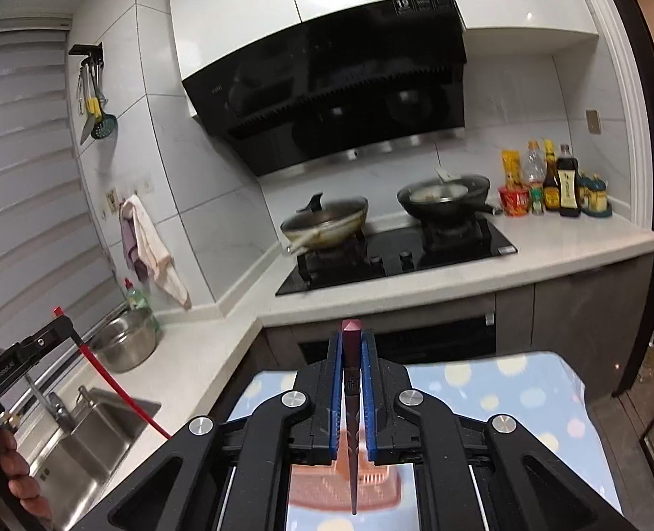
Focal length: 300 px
[INFO] point (297, 158) to point (444, 466) straight line (m): 1.21
[INFO] point (297, 158) distance from viewpoint (m): 1.15
[INFO] point (370, 234)/point (182, 188) farther from lens: point (370, 234)
[INFO] point (444, 466)-to-point (290, 200) depth gap (m): 1.28
[INFO] point (546, 57) camera range (m): 0.79
